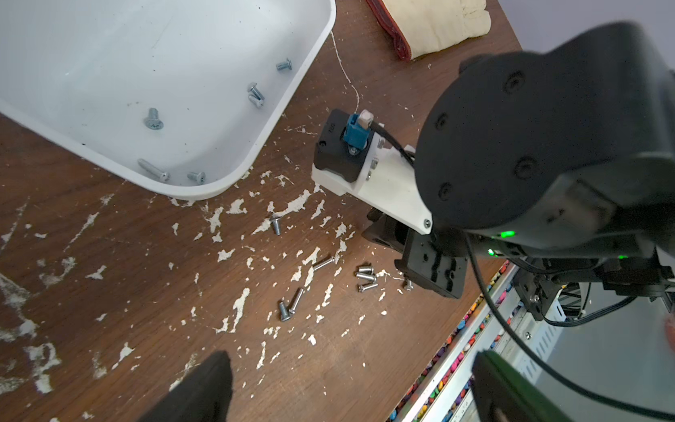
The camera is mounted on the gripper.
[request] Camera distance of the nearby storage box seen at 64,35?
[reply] I'd say 21.8 centimetres.
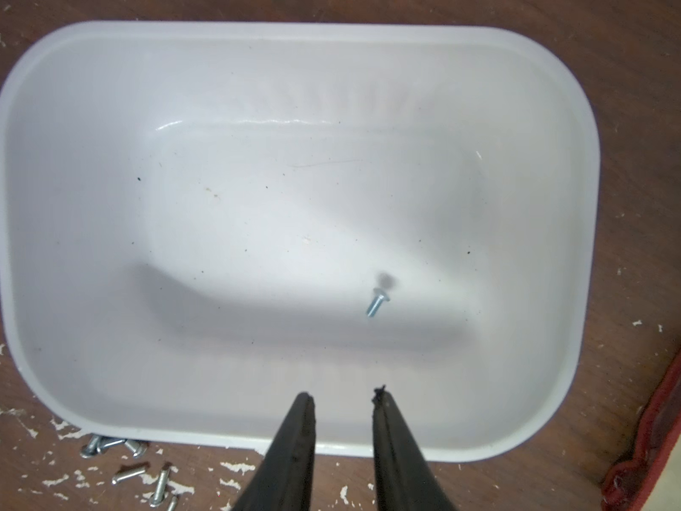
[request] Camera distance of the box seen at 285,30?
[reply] I'd say 11.1 centimetres.
